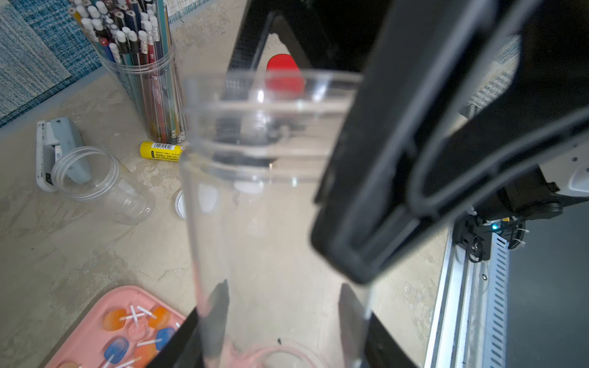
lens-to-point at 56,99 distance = 0.350 m
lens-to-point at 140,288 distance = 0.261 m
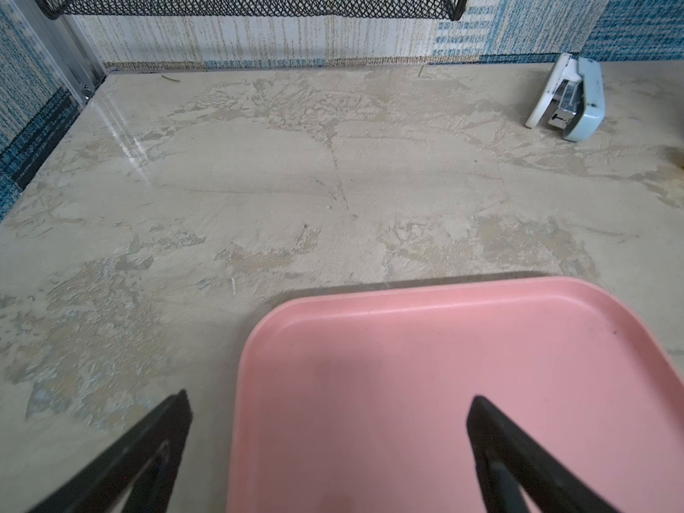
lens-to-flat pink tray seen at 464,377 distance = 0.150 m
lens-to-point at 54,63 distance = 0.284 m
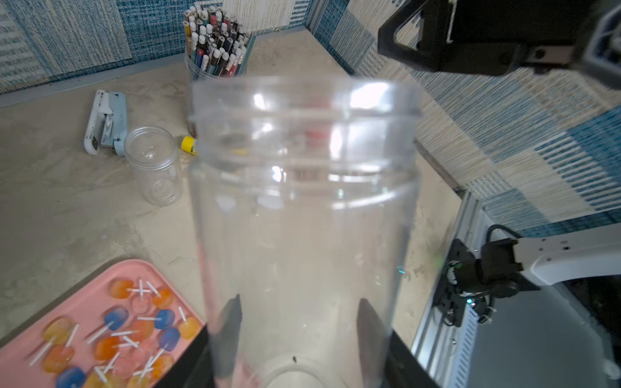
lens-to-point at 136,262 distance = 0.284 m
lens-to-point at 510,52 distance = 0.151 m
